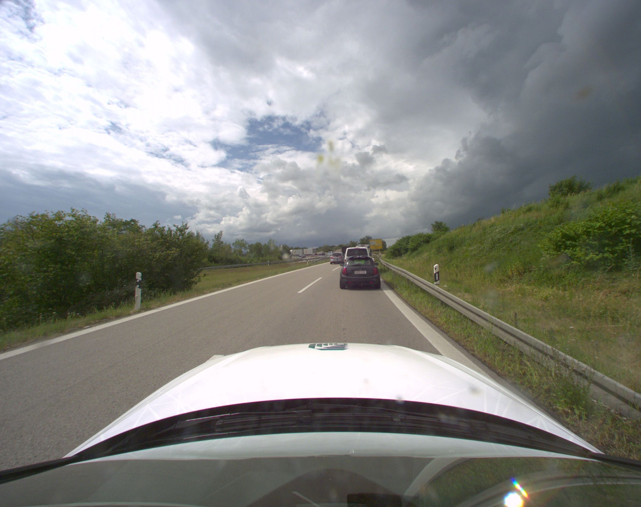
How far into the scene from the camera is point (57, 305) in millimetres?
10586

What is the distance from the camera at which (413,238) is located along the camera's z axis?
158 ft

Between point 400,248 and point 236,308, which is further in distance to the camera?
point 400,248

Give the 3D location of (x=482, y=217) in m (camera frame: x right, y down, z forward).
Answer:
(22.05, -4.81, 33.54)

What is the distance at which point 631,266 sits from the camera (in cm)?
766

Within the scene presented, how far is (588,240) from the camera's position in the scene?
8.68 m

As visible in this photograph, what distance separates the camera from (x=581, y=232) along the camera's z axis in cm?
905

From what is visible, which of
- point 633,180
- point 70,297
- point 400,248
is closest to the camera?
point 70,297

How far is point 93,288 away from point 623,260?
22.1 meters

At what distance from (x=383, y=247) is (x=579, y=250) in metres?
69.7

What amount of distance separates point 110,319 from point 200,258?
10932 millimetres

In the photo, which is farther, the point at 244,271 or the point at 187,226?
the point at 244,271

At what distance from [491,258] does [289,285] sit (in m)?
11.8

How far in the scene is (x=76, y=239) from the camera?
9.89m

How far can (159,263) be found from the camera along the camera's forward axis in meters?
15.3

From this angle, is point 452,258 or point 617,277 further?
point 452,258

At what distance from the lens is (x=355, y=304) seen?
7079 millimetres

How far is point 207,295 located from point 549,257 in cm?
1420

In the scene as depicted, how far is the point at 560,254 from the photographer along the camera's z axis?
9.93 metres

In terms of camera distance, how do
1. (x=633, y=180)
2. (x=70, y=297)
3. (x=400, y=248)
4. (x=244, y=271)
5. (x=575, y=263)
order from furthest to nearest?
(x=400, y=248), (x=244, y=271), (x=633, y=180), (x=70, y=297), (x=575, y=263)

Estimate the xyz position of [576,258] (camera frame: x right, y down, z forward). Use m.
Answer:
(9.32, 0.23, 8.90)

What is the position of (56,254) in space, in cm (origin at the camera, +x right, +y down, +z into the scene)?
(-1145, 9, 1021)

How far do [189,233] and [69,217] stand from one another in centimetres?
716
